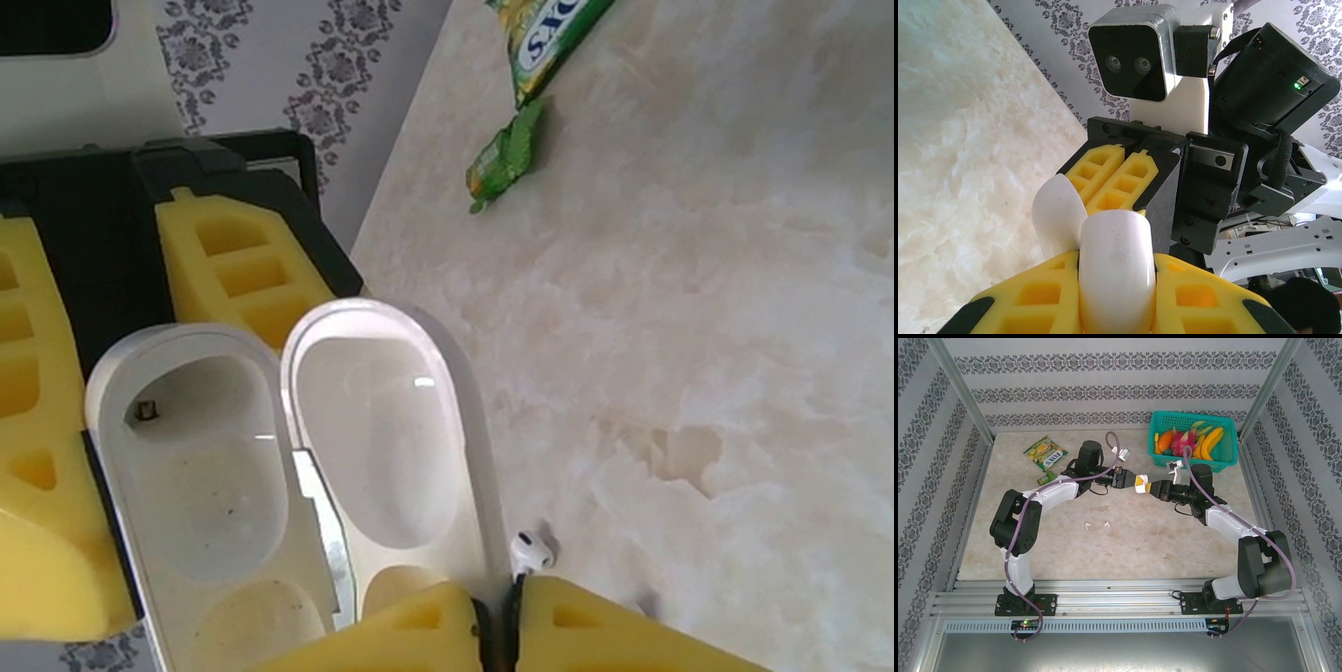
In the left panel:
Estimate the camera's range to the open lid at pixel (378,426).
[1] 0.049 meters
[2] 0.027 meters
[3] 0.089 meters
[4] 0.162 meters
3
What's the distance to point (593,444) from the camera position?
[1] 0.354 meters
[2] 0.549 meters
1
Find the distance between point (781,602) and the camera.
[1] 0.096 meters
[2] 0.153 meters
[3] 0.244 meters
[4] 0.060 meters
3
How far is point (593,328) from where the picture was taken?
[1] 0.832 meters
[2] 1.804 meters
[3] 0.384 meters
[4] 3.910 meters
3
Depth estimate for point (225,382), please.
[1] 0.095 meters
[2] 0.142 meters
1
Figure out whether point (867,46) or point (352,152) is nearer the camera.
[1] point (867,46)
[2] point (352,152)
1
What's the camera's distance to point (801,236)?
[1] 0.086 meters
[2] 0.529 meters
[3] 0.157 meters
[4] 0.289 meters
4
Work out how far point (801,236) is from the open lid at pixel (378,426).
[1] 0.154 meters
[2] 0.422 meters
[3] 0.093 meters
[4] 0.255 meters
4
